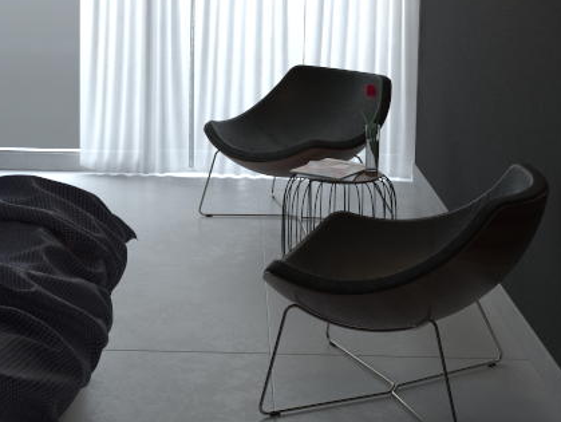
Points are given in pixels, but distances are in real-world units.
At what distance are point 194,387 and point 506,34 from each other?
1739 millimetres

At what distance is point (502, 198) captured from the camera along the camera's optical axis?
323cm

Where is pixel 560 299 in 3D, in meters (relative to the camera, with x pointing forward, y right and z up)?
(3.67, 0.84, -0.26)

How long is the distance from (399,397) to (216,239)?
181 cm

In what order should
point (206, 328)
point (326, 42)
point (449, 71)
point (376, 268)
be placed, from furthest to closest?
point (326, 42) → point (449, 71) → point (206, 328) → point (376, 268)

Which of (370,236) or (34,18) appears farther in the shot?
(34,18)

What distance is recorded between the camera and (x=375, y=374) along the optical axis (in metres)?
3.86

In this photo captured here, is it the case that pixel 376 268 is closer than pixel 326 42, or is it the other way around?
pixel 376 268

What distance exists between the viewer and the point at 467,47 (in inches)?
200

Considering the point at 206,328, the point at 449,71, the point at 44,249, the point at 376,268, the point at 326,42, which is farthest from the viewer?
the point at 326,42

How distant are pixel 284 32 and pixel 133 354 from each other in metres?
2.82

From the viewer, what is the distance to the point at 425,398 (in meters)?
3.69

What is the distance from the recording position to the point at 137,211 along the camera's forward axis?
5770 mm

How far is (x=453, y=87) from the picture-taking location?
5.42m

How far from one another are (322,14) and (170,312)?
8.19 feet

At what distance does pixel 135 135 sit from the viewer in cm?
650

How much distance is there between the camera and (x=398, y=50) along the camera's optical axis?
6.38 meters

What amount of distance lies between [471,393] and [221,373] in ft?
2.54

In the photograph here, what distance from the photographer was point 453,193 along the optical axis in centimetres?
543

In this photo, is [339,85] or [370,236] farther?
[339,85]

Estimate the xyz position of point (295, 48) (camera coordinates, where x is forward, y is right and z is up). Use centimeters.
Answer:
(641, 8, 88)

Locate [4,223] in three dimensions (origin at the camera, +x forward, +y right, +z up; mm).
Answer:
(3231, -754, -33)

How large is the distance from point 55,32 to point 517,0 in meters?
3.10
